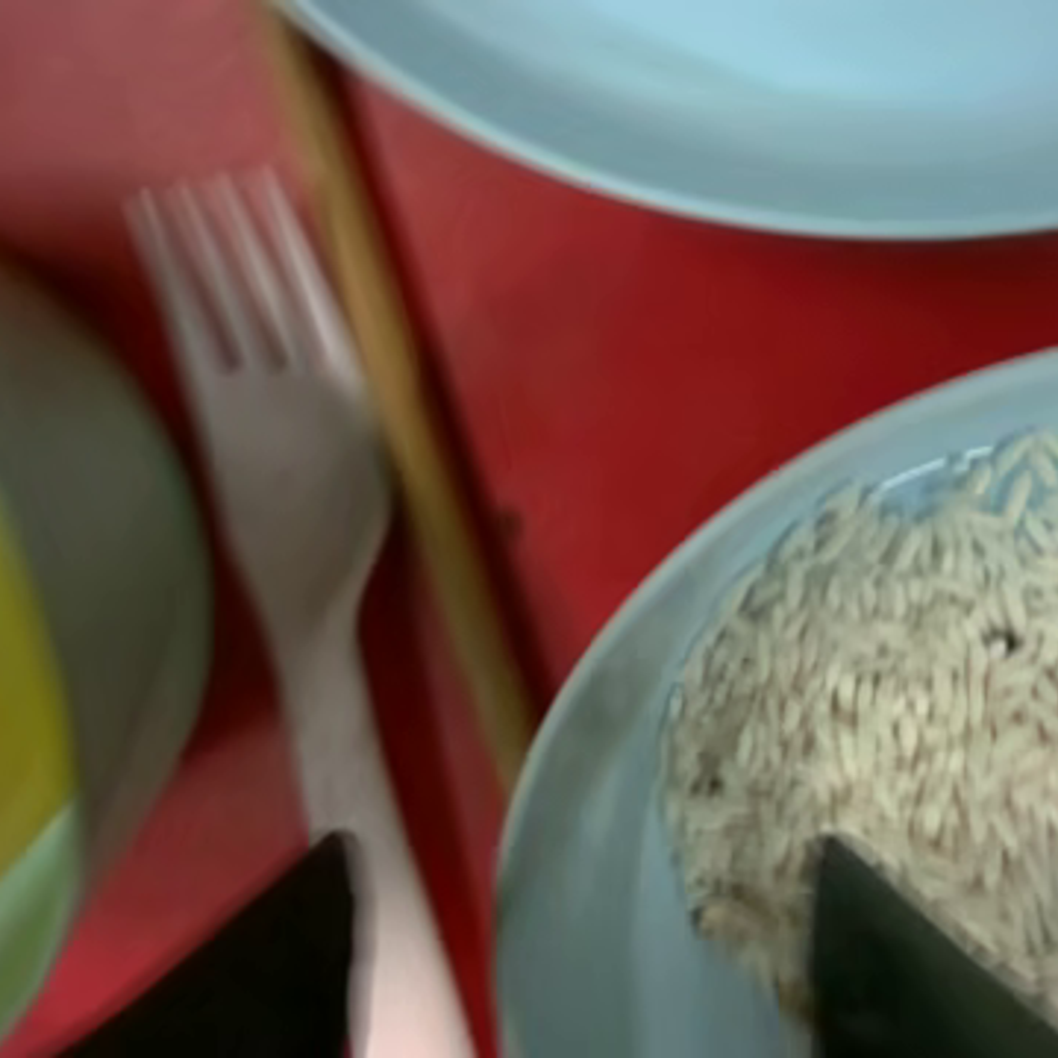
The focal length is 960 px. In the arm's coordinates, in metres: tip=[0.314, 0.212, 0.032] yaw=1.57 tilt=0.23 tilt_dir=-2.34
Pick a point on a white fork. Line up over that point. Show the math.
White fork: at (254, 318)
Spot straight below the gripper: (598, 813)
Offset right in the picture ≈ -0.052 m
Offset up in the picture ≈ 0.052 m
Picture right, in the arm's axes = (cos(yaw), sin(yaw)) = (cos(1.57), sin(1.57)) = (0.001, 1.000)
Picture up, in the arm's axes = (-sin(yaw), cos(yaw)) = (-1.000, 0.001)
Move = offset right × picture right + offset up × picture up = -0.052 × (0.001, 1.000) + 0.052 × (-1.000, 0.001) = (-0.052, -0.052) m
New position = tip + move = (0.314, 0.212) + (-0.052, -0.052) = (0.262, 0.160) m
Length of the move = √((-0.052)² + (-0.052)²) = 0.074 m
Lined up before the move (within 0.02 m)? 0.074 ≥ 0.02, so no
